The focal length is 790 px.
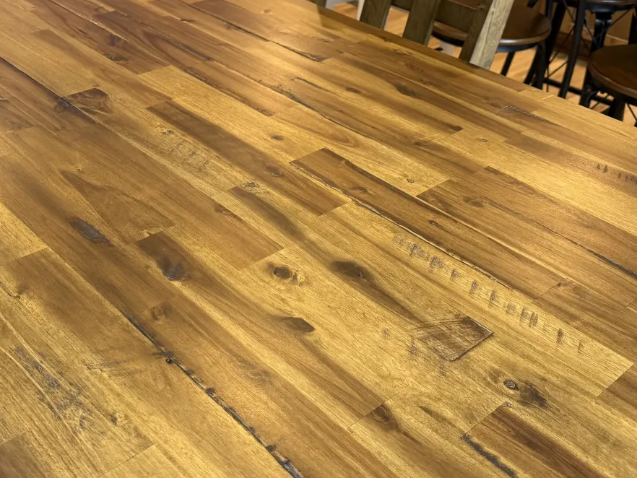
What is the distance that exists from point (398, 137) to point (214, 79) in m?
0.31

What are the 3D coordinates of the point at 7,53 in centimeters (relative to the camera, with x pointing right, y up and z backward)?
(-51, 30, -123)

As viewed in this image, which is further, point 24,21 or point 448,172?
point 24,21

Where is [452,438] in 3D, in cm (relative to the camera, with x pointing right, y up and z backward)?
(11, -16, -68)

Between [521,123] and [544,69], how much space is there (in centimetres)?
136

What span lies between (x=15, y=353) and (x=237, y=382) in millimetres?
204

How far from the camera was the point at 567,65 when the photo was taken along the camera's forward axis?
2.53 meters

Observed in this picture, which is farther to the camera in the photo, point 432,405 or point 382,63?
point 382,63

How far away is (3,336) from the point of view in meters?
0.71

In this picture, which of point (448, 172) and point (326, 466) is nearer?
point (326, 466)

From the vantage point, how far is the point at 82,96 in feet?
3.70

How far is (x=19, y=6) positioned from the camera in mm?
1413

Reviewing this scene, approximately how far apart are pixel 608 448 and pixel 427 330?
181 millimetres

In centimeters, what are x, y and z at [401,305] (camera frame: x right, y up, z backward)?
(8, -7, -81)

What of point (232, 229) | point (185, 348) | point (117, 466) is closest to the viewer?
point (117, 466)

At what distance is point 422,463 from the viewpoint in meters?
0.65

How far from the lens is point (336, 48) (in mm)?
1383

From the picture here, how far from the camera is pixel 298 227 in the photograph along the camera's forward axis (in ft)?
2.99

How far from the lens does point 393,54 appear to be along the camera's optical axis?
54.4 inches

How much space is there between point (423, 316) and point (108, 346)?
1.01ft

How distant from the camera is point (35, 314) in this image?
74cm

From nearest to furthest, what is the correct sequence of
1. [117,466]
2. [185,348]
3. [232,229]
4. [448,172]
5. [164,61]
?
[117,466] < [185,348] < [232,229] < [448,172] < [164,61]

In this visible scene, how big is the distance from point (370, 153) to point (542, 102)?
13.7 inches
